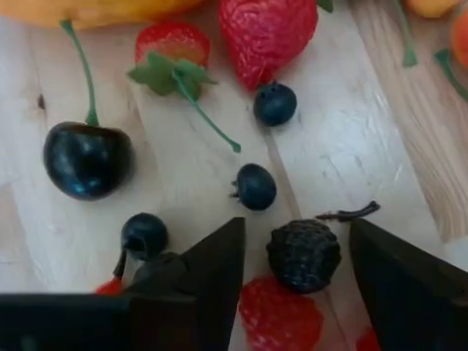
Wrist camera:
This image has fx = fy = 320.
Which way the knobbly blackberry moves to reach the glossy dark cherry, left or right in the image: left.
For the knobbly blackberry versus the glossy dark cherry in the camera frame, the vertical direction is down.
